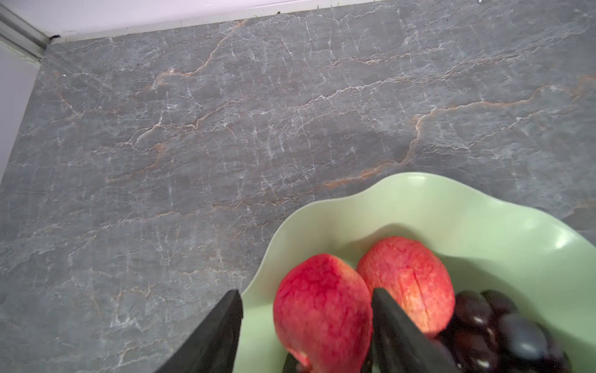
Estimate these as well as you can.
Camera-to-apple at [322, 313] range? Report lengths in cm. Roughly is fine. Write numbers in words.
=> nine centimetres
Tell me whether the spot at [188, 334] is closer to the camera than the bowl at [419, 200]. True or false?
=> false
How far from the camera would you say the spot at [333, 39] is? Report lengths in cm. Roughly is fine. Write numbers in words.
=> twenty-three centimetres
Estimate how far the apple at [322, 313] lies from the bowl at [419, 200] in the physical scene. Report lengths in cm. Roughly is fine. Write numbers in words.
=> nine centimetres
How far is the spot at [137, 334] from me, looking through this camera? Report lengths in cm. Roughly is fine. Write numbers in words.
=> nineteen centimetres
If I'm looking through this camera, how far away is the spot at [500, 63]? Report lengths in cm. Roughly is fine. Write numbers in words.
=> nineteen centimetres
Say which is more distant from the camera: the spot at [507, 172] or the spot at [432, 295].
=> the spot at [507, 172]
